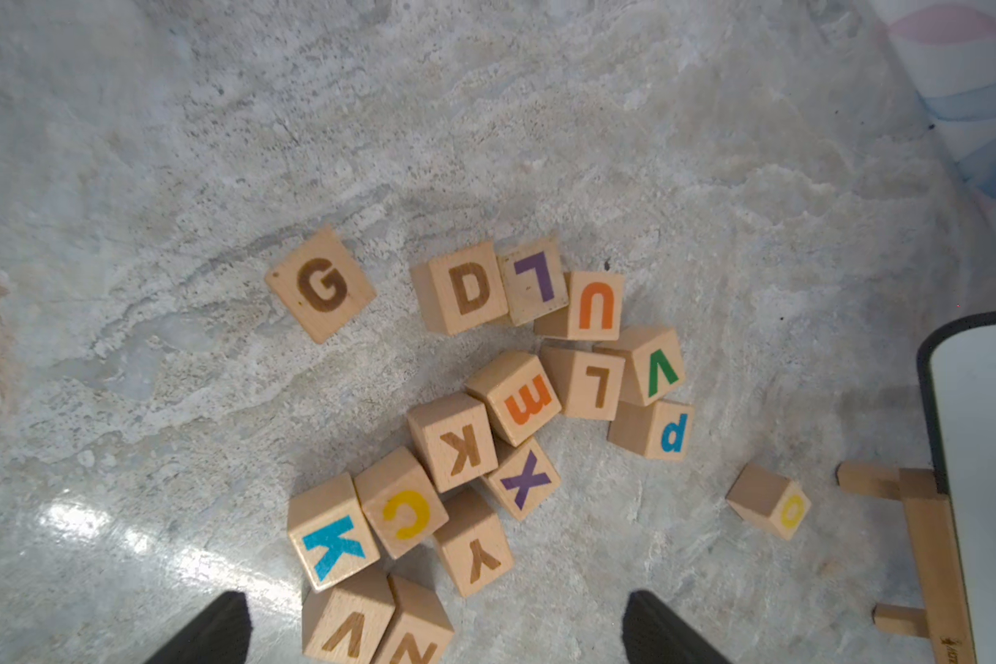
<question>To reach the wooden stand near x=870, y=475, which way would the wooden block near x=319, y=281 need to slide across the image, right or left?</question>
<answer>Right.</answer>
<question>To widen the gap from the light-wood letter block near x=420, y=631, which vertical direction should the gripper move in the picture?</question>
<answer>Up.</answer>
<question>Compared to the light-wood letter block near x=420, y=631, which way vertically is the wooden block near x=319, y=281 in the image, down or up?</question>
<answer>Up.</answer>
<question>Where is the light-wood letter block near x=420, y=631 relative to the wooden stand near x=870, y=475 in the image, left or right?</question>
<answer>Left.</answer>
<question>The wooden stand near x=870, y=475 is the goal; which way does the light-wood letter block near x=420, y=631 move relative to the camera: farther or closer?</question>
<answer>Farther.</answer>
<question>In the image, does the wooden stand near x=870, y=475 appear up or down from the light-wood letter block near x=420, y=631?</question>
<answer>Up.</answer>
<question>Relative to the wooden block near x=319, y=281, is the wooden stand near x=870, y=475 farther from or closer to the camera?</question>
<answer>Farther.</answer>
